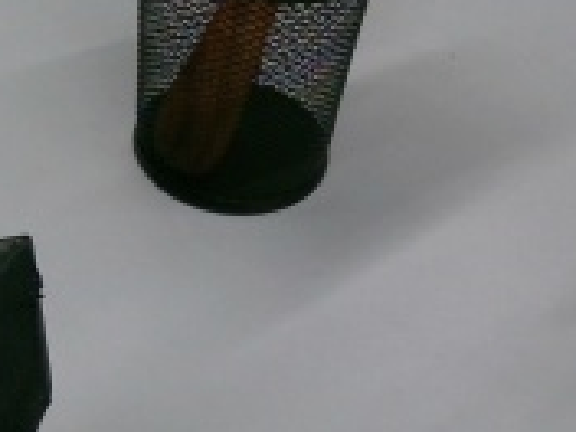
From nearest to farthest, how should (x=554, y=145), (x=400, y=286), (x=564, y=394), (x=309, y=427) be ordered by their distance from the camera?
(x=309, y=427), (x=564, y=394), (x=400, y=286), (x=554, y=145)

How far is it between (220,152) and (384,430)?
0.117 metres

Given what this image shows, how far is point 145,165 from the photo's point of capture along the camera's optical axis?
29.4cm

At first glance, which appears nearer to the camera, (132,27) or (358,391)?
(358,391)

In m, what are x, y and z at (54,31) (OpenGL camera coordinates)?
(-0.111, 0.088, -0.355)

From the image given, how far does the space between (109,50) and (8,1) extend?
0.061 m

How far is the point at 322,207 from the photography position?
29.7cm

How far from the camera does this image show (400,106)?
1.167 feet

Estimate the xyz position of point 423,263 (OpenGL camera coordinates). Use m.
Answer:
(0.055, -0.019, -0.283)

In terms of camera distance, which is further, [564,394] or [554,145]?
[554,145]

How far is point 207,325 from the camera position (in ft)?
0.811

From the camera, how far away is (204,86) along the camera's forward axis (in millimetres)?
251

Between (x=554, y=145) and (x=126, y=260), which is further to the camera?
(x=554, y=145)

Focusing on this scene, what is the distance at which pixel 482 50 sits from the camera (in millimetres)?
407

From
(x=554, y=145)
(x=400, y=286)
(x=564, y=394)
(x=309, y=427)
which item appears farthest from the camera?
(x=554, y=145)

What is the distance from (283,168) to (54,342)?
0.105m

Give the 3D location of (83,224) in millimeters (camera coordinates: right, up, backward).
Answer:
(-76, -4, -272)

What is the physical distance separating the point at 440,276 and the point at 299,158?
0.073 m

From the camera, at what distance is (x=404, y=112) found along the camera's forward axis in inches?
13.91

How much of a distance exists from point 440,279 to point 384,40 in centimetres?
17.1

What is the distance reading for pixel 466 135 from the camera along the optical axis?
13.65 inches

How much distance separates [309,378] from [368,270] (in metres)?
0.057

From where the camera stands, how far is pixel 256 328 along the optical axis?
249 mm
